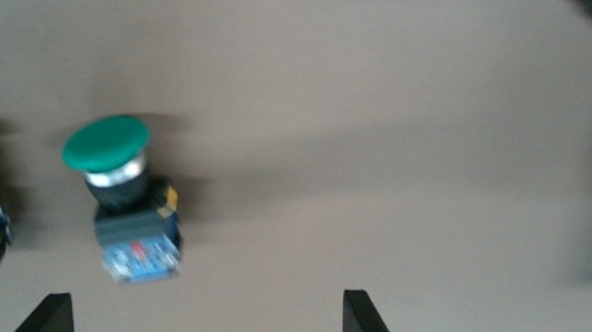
<question>The green-capped button at (103, 146) — how wide is it in reality?</question>
<answer>3.8 centimetres</answer>
